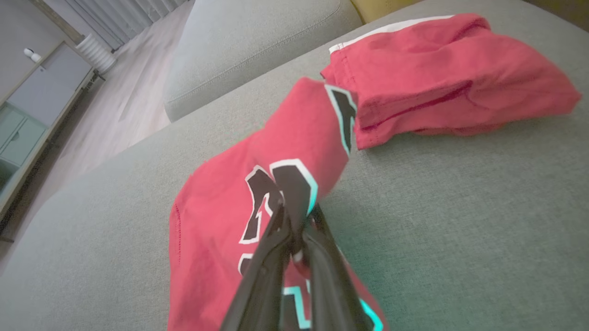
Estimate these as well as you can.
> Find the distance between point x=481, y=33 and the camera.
Looks like 20.1 cm.
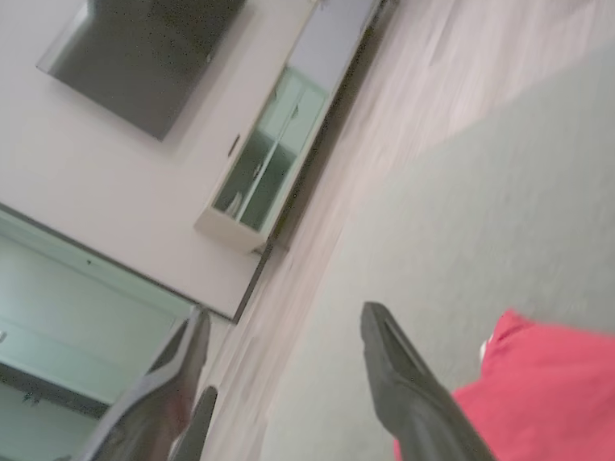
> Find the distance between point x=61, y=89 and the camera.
Looks like 219.3 cm.
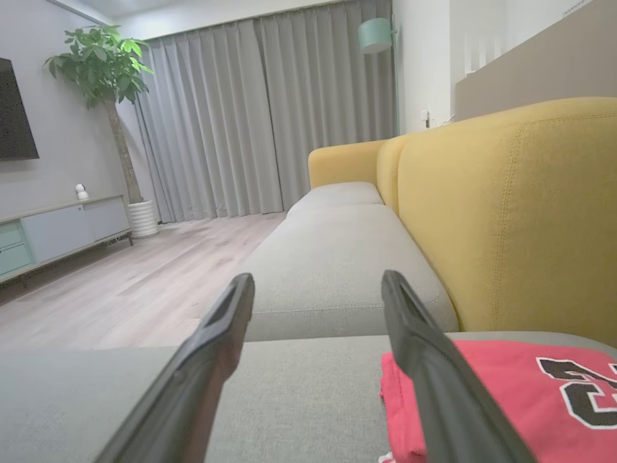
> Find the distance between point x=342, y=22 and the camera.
Looks like 346.7 cm.
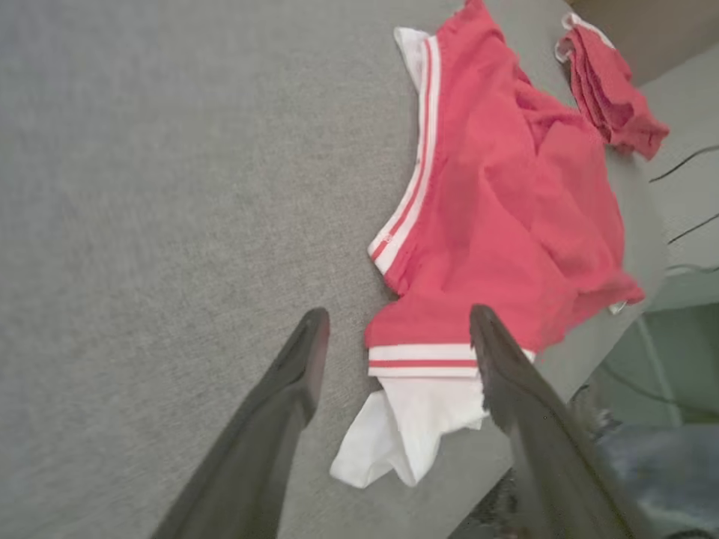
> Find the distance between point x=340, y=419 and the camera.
Looks like 18.2 cm.
